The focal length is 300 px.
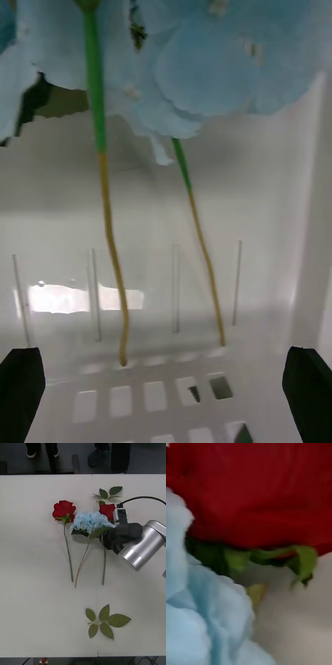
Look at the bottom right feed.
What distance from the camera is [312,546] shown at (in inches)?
3.75

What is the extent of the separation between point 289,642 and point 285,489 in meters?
0.06

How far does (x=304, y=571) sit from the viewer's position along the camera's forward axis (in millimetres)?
99

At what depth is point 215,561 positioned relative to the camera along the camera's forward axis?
0.10m

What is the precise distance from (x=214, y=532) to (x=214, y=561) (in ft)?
0.05

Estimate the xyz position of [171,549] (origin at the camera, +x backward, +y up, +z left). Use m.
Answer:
(-0.075, 0.001, 0.019)

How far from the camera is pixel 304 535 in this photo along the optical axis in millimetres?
92

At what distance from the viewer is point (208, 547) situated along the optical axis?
0.10 meters

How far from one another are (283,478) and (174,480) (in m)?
0.03

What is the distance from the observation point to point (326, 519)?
91mm

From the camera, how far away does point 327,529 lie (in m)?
0.09

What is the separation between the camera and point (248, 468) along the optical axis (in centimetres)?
8.9

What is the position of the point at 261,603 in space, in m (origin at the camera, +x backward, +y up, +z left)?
(-0.127, -0.022, -0.005)

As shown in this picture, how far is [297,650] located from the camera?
0.12 m

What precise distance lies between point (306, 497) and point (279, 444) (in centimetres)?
1.7

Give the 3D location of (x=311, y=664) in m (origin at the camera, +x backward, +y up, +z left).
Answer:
(-0.117, -0.046, -0.026)

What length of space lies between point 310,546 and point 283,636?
0.05m

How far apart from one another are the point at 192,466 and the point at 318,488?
3.9 cm
